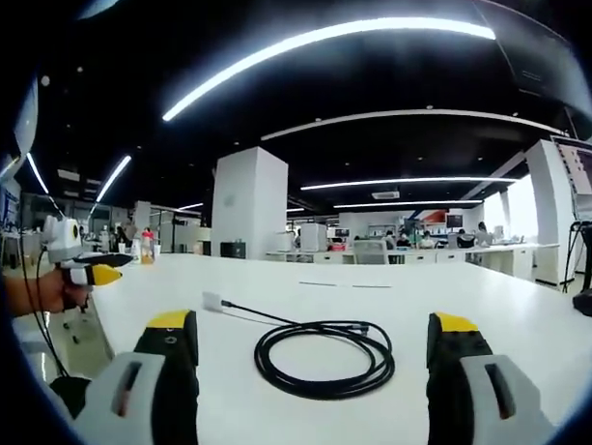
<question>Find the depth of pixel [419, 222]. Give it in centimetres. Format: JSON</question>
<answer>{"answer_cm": 509.4}</answer>
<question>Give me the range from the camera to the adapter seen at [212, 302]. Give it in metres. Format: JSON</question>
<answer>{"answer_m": 0.345}</answer>
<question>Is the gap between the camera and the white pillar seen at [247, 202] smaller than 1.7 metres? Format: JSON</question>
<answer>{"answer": false}</answer>
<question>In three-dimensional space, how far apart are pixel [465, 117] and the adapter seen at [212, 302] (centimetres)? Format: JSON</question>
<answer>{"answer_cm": 373.9}</answer>
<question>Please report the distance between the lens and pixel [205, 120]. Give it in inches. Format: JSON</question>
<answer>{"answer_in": 107.9}</answer>
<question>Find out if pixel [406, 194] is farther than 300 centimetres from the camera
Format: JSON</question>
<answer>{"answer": true}</answer>
